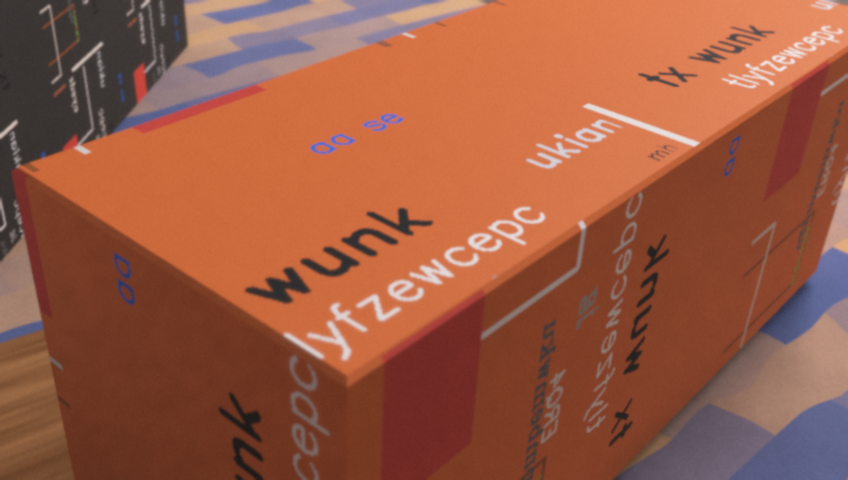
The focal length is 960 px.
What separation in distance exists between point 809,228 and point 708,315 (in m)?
0.06

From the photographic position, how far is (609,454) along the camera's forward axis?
18.9 centimetres

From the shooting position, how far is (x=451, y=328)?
121 millimetres

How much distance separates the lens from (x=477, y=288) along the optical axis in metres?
0.12

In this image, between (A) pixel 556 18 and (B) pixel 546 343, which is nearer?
(B) pixel 546 343

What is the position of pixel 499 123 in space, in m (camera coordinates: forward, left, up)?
(0.168, -0.013, 0.020)

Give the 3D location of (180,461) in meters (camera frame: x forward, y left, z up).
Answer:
(0.146, 0.037, -0.034)

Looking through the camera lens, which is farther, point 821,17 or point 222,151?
point 821,17

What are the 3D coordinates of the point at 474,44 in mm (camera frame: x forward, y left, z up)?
(201, -11, 41)

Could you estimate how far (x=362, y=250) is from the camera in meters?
0.13

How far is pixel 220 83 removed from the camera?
369mm

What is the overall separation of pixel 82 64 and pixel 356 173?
0.18 m

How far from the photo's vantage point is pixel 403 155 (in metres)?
0.16

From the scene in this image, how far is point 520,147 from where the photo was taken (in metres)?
0.16

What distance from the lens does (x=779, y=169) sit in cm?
20.4

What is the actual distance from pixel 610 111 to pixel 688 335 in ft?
0.18

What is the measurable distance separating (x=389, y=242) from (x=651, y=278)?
0.192 feet

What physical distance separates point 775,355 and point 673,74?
8.7 centimetres

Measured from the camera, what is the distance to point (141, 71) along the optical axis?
348 mm

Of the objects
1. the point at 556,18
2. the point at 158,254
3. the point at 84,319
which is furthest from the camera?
the point at 556,18

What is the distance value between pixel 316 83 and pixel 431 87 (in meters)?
0.02

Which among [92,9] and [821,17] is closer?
[821,17]

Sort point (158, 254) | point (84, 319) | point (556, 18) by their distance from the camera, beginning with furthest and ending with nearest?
point (556, 18) > point (84, 319) > point (158, 254)
